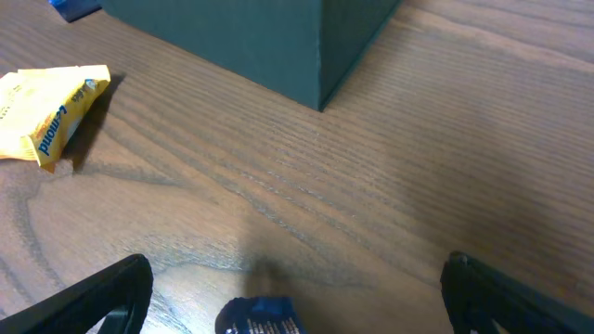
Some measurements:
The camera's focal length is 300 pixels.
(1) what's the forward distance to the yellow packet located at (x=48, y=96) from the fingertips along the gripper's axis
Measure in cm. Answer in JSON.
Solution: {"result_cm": 10.3}
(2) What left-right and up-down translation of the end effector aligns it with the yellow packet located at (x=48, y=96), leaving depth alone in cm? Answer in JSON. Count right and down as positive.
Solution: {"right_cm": -14.5, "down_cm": -3.5}
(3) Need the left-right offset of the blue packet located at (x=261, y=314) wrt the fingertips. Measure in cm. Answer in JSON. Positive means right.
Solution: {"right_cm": -1.3}
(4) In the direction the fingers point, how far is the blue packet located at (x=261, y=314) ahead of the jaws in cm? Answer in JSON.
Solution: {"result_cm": 1.2}
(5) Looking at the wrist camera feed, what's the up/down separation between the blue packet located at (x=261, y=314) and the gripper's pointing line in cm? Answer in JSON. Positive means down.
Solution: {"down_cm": 3.2}
